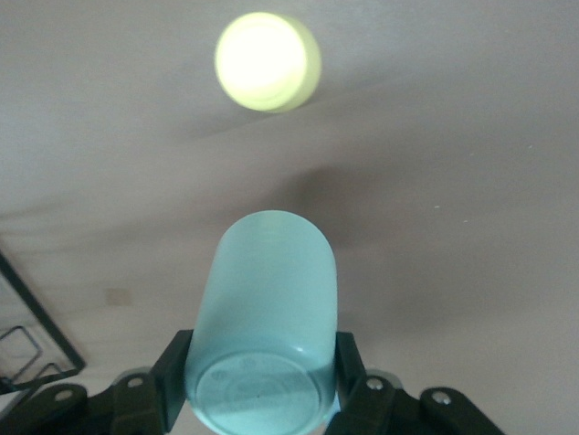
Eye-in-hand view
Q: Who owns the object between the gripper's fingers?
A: Can't tell from the photo
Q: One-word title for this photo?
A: Grasp
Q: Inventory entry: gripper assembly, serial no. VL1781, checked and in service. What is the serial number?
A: The serial number is VL1781.
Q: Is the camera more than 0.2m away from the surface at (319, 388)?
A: No.
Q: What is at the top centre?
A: A round, pale yellow object
